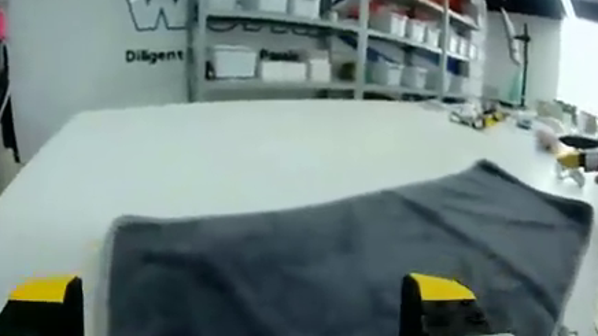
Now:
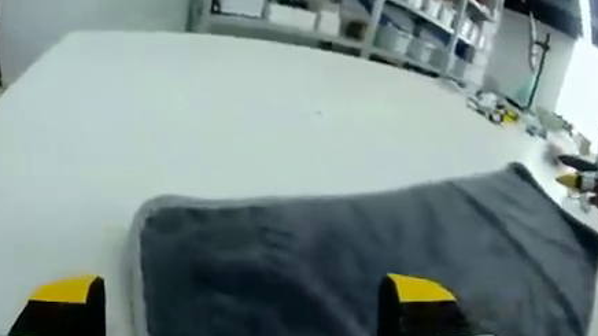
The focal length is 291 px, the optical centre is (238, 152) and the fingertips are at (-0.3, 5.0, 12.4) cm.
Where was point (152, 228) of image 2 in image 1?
[126, 239]
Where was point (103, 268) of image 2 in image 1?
[84, 275]
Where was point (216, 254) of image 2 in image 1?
[175, 261]
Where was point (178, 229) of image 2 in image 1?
[143, 239]
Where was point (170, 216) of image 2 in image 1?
[139, 231]
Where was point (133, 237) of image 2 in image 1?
[106, 251]
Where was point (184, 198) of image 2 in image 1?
[148, 217]
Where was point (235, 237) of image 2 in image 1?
[191, 246]
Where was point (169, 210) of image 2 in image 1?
[135, 226]
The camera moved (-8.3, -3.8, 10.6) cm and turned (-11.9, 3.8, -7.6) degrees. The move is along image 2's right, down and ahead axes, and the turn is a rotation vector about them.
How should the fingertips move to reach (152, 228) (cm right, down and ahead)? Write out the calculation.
In image 1: (126, 239)
Lens distortion: significant, but it mostly cancels in the depth
Corrected for the turn = (126, 239) rotated by (11.9, -3.8, 7.6) degrees = (101, 161)
Disparity in y = 161 - 228 = -67 px
Pixels from centre = 161 - 152 = 9 px
Depth = (focal length * move down - pixels from centre * move ahead) / disparity = (291 * (-3.8) - 9 * 10.6) / (-67) = (-1105.8 - 95.4) / (-67) = -1201.2 / (-67) = 17.9 cm
Right of the camera: about -5.5 cm
Down from the camera: about 4.9 cm
From the fingertips = (right, down, depth) - fingertips = (-5.5, 4.9, 17.9) - (-0.3, 5.0, 12.4) = (-5.2, -0.1, 5.5) cm
Is that point where the fingertips would close? no
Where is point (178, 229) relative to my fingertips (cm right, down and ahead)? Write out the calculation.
In image 1: (143, 239)
Lens distortion: small
Corrected for the turn = (143, 239) rotated by (11.9, -3.8, 7.6) degrees = (118, 163)
Disparity in y = 163 - 229 = -66 px
Pixels from centre = 163 - 152 = 11 px
Depth = (focal length * move down - pixels from centre * move ahead) / disparity = (291 * (-3.8) - 11 * 10.6) / (-66) = (-1105.8 - 116.6) / (-66) = -1222.4 / (-66) = 18.5 cm
Right of the camera: about -4.0 cm
Down from the camera: about 5.1 cm
From the fingertips = (right, down, depth) - fingertips = (-4.0, 5.1, 18.5) - (-0.3, 5.0, 12.4) = (-3.7, 0.1, 6.1) cm
Is that point where the fingertips would close? no
